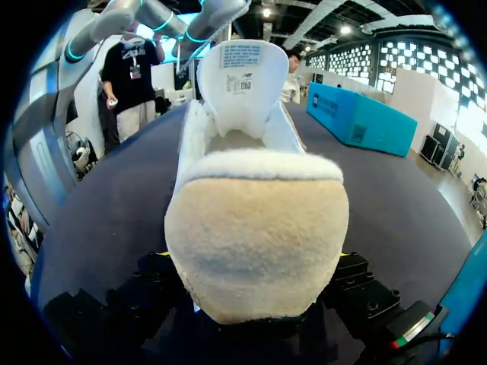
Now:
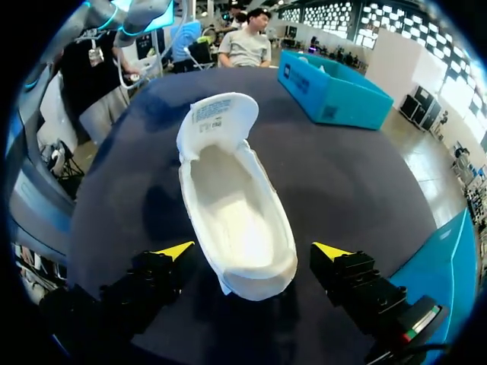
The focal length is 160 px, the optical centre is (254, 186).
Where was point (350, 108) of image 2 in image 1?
[378, 129]
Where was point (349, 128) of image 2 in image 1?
[379, 153]
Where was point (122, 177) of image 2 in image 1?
[136, 166]
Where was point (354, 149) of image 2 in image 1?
[386, 169]
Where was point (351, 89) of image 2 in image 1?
[378, 108]
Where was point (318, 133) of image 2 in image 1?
[349, 153]
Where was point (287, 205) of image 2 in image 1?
hidden
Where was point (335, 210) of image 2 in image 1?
[377, 222]
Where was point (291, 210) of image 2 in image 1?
hidden
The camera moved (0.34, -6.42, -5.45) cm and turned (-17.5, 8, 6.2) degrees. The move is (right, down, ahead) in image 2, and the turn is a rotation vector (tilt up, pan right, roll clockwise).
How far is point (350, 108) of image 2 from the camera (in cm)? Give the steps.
Same point in image 1: (378, 129)
Lens distortion: too large to triangulate
Estimated depth ~ 34.7 cm
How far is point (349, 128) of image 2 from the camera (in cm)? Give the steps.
Same point in image 1: (379, 153)
Lens distortion: too large to triangulate
Estimated depth ~ 39.7 cm
